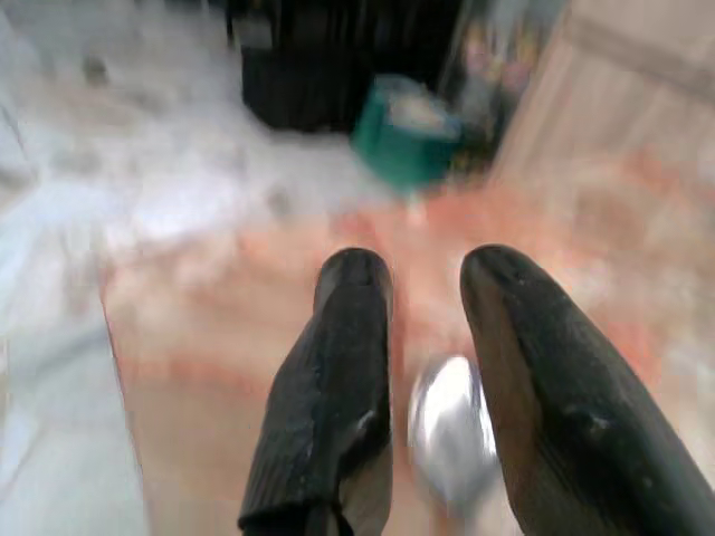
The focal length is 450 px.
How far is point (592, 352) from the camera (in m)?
0.062
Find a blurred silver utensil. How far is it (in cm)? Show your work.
Position in the image: (453, 434)
Edge pixels: (431, 359), (468, 513)
Apparent size = sqrt((468 - 431)^2 + (513 - 359)^2) = 158 px
Physical size: about 6.9 cm
Distance = focal length * physical size / apparent size = 450 * 6.9 / 158 = 19.7 cm
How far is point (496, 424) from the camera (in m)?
0.081
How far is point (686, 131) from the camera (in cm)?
83.2
